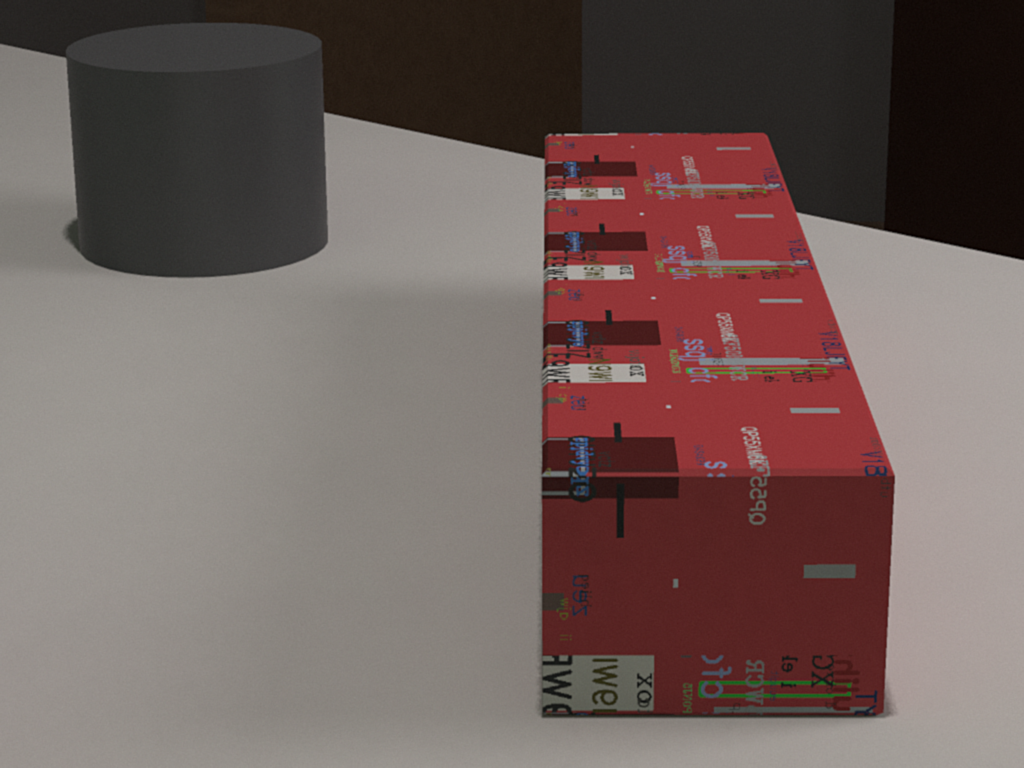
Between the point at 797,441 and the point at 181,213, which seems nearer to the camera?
the point at 797,441

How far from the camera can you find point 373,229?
56.1 cm

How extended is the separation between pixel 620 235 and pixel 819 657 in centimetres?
12.0

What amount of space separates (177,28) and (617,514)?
0.28 m

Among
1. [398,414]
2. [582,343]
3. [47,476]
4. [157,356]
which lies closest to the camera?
[582,343]

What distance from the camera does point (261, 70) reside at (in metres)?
0.52

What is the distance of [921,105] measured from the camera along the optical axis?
2885 millimetres

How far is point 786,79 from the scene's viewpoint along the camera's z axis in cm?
329.2

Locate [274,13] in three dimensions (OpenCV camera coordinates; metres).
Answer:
(-0.246, -0.384, 2.463)

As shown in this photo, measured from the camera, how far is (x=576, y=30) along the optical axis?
281.8 centimetres

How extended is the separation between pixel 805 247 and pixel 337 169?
0.750ft

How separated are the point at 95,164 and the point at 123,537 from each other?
16.1cm

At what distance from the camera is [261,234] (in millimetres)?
526

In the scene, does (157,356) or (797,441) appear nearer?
(797,441)

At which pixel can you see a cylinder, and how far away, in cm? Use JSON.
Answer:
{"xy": [198, 148], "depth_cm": 51.5}

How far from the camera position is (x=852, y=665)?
32.1 cm

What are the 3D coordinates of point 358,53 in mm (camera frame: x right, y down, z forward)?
(-166, -357, 2564)

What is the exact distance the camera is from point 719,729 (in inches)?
12.62
